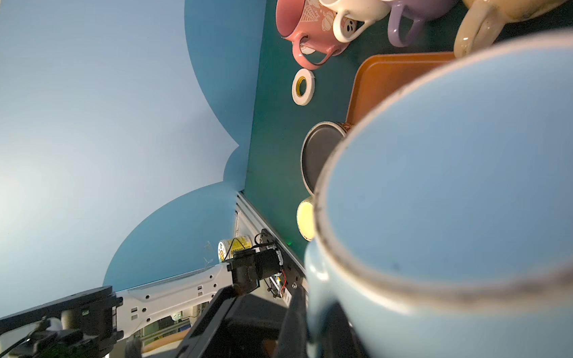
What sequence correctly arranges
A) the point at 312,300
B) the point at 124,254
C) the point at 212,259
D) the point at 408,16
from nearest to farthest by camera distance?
1. the point at 312,300
2. the point at 408,16
3. the point at 124,254
4. the point at 212,259

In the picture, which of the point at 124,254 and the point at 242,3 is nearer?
the point at 242,3

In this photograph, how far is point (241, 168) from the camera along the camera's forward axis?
0.797 m

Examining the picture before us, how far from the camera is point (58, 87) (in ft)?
1.681

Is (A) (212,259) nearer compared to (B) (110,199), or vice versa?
(B) (110,199)

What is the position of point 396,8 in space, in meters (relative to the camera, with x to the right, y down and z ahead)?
(0.123, -0.177, 0.239)

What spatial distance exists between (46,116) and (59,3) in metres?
0.216

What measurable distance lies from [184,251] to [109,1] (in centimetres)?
67.0

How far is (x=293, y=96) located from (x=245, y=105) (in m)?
0.237

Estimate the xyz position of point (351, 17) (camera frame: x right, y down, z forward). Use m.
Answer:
(0.093, -0.213, 0.308)

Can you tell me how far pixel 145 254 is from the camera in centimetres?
75.7

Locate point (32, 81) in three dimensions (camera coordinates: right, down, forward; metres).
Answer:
(-0.514, -0.186, 0.491)

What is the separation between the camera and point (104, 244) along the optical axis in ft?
2.252

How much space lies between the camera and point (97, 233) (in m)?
0.667

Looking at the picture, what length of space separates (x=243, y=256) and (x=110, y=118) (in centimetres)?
45.0

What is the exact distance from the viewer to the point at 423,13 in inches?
9.87

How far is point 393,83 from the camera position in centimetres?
32.2

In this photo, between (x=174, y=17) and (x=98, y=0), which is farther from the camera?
(x=174, y=17)

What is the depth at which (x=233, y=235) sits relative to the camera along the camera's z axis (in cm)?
90.0

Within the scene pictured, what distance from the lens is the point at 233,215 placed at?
0.865 metres

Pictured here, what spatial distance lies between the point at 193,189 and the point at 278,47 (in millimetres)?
475

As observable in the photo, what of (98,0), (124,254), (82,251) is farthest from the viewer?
(124,254)

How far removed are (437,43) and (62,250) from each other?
923mm
